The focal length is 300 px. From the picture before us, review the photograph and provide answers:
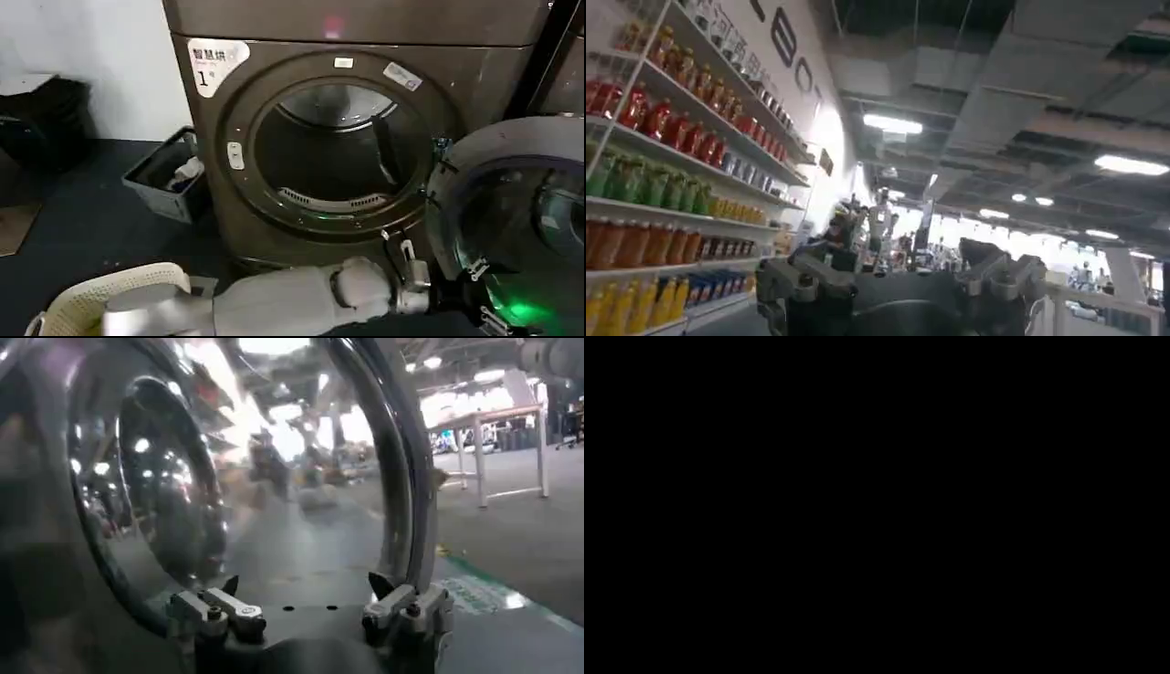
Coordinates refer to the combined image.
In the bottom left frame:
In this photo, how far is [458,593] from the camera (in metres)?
1.122

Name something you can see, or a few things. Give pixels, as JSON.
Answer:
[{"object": "dark domed glass", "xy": [165, 493]}]
